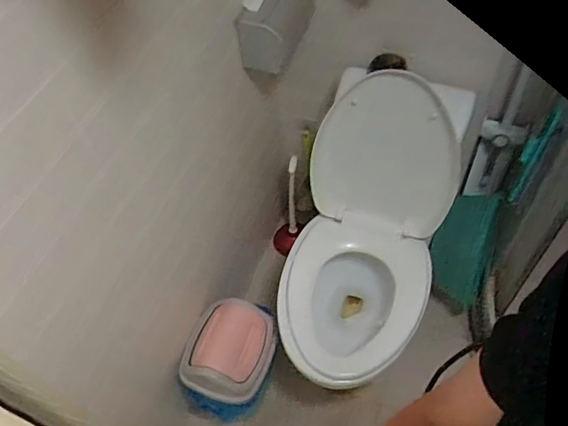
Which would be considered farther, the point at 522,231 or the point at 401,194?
the point at 401,194

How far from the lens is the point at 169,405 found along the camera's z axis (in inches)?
52.95

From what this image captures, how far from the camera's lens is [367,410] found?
4.776 ft

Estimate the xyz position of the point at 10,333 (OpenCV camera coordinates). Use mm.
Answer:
(-612, 269, 1123)

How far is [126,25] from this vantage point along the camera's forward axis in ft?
3.406

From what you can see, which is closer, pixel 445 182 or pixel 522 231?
pixel 522 231

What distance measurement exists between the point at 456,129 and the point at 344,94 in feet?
1.259

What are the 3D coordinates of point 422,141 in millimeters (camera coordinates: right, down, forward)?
(359, -186, 1302)

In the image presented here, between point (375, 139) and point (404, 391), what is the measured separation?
0.738 metres

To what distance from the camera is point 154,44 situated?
3.833ft

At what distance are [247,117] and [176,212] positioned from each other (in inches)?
14.93

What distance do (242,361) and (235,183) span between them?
1.848 ft

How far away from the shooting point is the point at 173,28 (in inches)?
44.15

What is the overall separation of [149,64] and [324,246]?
640 mm

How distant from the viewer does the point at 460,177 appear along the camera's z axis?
1.502m

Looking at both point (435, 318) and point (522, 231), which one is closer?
point (522, 231)

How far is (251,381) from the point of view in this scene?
123.9 centimetres

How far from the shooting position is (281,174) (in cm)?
161.2

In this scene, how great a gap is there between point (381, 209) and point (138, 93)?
787 millimetres

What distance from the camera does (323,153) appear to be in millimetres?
1289

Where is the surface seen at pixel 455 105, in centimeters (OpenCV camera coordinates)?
(41.6, -26.1, 121.7)
